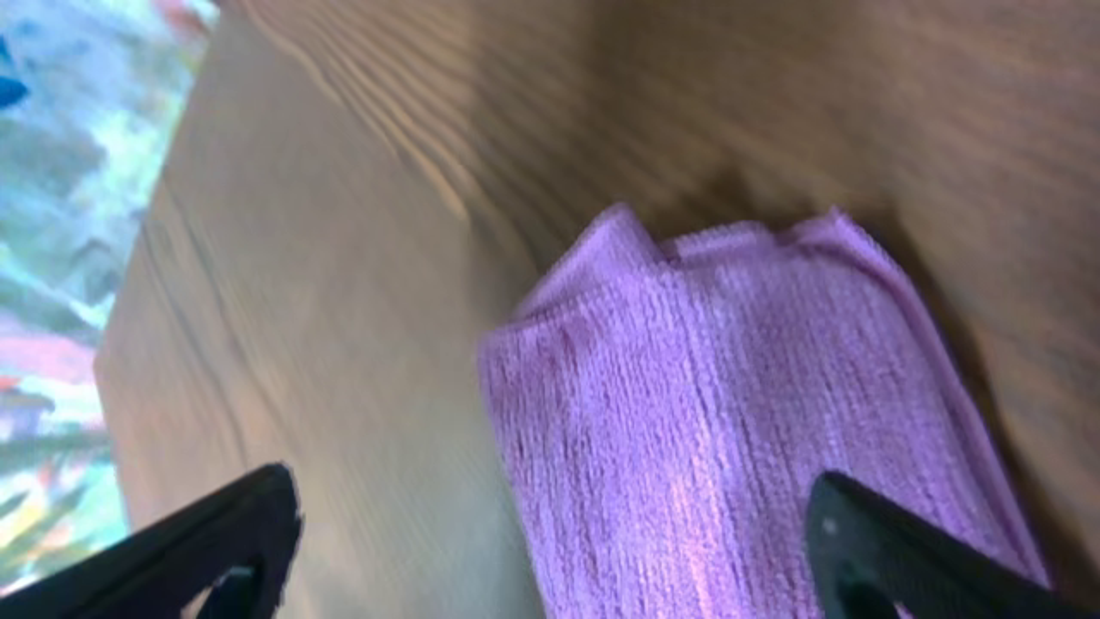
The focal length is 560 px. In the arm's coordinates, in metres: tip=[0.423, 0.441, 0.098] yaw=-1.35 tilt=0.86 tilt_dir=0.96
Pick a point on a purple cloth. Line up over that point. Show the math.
Purple cloth: at (715, 363)
Where the gripper would land: (691, 474)
Gap right in the picture ~ 0.006 m
Gap up in the picture ~ 0.027 m
Picture right, in the arm's axes = (cos(yaw), sin(yaw)) = (cos(-1.35), sin(-1.35)) = (0.219, -0.976)
Picture up, in the arm's axes = (-sin(yaw), cos(yaw)) = (0.976, 0.219)
Move = gap right * picture right + gap up * picture up = 0.006 * (0.219, -0.976) + 0.027 * (0.976, 0.219) = (0.028, 0.000) m
Goal = tip + move = (0.423, 0.441) + (0.028, 0.000) = (0.451, 0.441) m
Length of the move = sqrt(0.028**2 + 0.000**2) = 0.028 m
Lined up before moving (within 0.02 m)? 0.028 >= 0.02, so no
